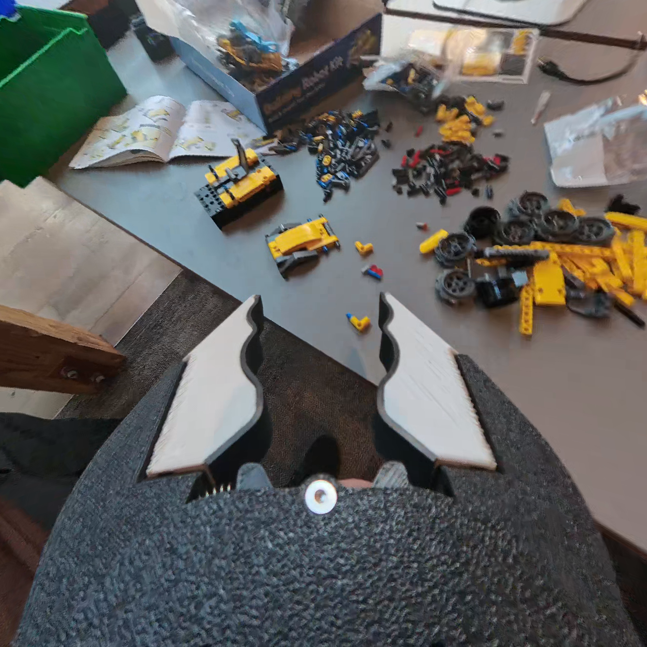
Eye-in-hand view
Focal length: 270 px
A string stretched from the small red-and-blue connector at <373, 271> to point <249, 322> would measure 222 millimetres.
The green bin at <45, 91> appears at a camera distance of 426 millimetres.
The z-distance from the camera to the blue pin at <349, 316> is 288 millimetres.
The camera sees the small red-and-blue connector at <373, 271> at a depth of 306 millimetres.
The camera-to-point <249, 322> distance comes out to 110 millimetres.
